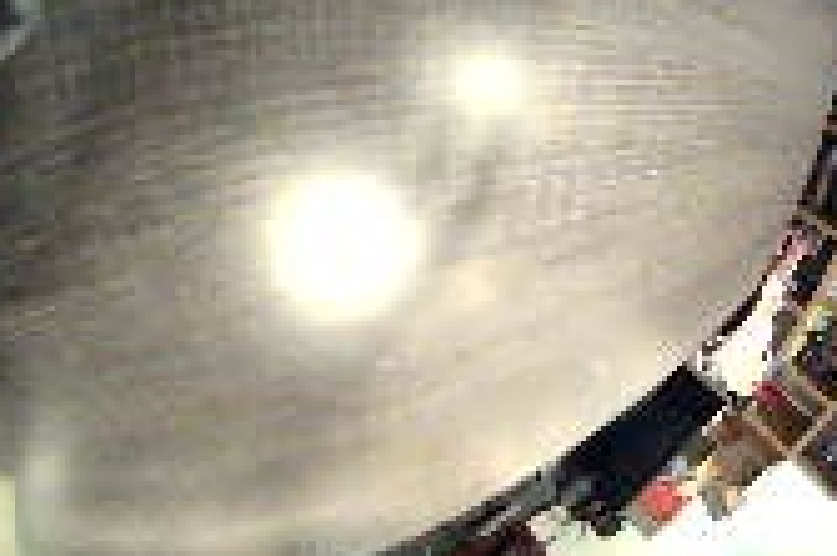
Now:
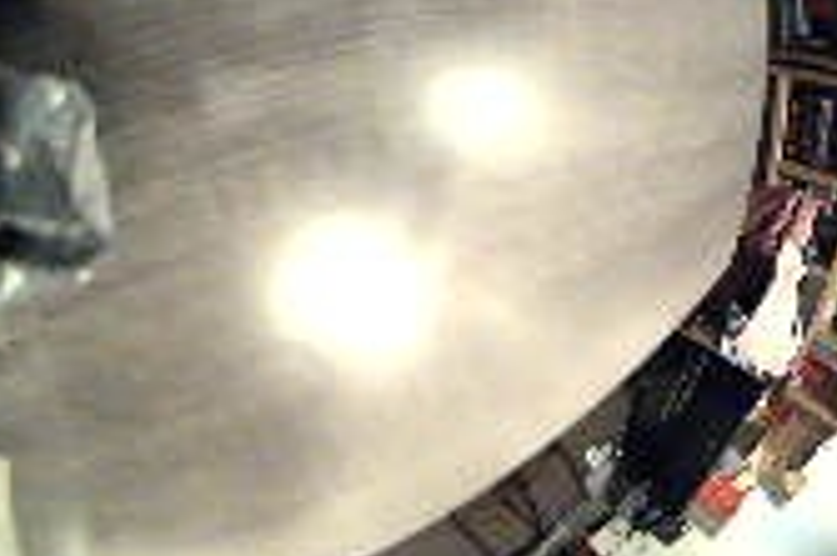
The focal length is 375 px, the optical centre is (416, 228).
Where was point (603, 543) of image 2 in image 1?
[543, 527]
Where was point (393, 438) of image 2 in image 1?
[543, 416]
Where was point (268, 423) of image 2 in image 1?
[474, 405]
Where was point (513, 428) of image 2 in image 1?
[606, 409]
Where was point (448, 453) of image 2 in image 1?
[562, 429]
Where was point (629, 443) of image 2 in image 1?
hidden
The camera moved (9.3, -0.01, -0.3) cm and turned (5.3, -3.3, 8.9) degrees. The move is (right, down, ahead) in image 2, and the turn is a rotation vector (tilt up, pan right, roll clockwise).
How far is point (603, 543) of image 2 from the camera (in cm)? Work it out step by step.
Match in image 1: (543, 527)
Lens distortion: too large to triangulate
Depth by eye: about 253.4 cm
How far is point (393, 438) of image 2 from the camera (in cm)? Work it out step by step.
Match in image 1: (543, 416)
Lens distortion: too large to triangulate
Depth by eye: about 15.2 cm
